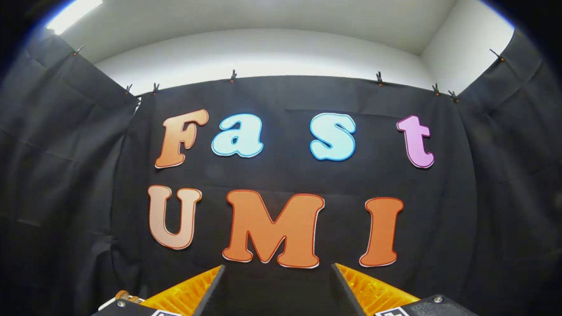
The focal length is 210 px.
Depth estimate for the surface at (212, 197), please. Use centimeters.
Looks like 77.5cm.
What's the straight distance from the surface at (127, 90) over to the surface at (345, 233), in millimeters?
I get 1499mm.
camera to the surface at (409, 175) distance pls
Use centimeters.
71.6cm, roughly.
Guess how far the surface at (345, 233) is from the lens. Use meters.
Looks like 0.659m.
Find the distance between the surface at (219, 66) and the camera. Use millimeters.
Somewhere near 1141mm.
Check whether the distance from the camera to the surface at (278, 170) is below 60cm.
Nope.
